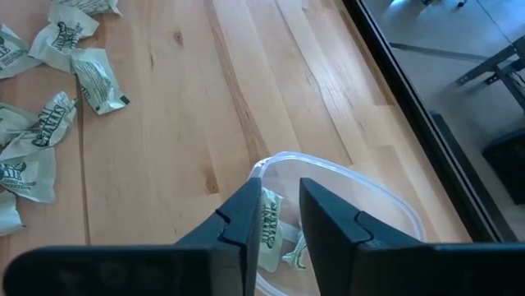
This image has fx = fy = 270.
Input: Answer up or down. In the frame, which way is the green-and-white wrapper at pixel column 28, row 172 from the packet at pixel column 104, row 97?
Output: Down
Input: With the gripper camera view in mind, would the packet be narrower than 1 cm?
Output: No
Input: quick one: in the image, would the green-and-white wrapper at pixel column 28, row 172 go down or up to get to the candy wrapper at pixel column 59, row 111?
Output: Up
